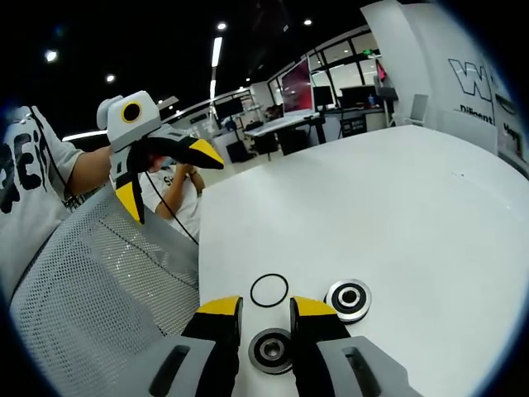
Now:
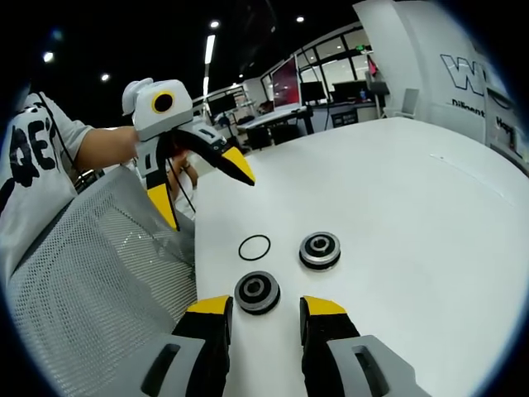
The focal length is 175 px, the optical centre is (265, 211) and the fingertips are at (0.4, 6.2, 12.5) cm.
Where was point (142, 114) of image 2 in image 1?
[114, 125]
